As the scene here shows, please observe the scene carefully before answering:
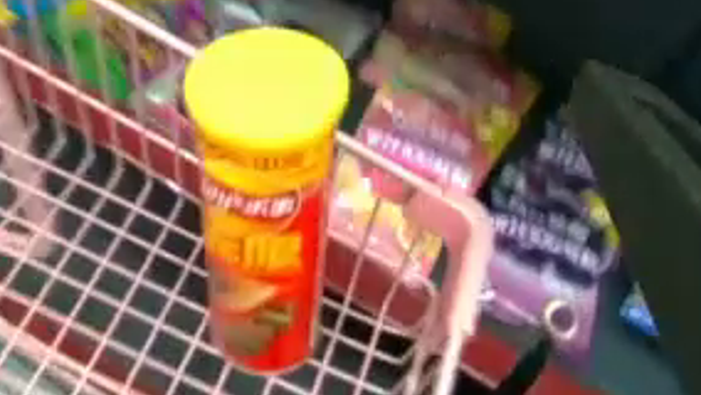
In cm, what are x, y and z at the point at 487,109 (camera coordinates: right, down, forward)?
(12.0, -7.9, 74.6)

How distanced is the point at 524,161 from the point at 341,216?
18.7 centimetres

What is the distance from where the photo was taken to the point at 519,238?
68.8cm

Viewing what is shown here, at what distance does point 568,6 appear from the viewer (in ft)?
2.494

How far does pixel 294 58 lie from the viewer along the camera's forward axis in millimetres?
351

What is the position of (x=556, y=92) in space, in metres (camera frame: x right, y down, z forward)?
(0.192, -0.101, 0.798)

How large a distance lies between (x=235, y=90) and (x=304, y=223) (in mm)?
75

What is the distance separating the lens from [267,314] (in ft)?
1.409

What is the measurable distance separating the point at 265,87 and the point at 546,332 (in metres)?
0.387

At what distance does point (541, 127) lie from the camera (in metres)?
0.774

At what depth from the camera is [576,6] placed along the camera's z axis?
0.759m

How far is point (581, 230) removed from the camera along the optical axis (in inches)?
28.08

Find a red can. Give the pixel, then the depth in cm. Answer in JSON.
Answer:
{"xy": [267, 220], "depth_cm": 36.7}

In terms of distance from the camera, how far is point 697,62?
2.480 ft
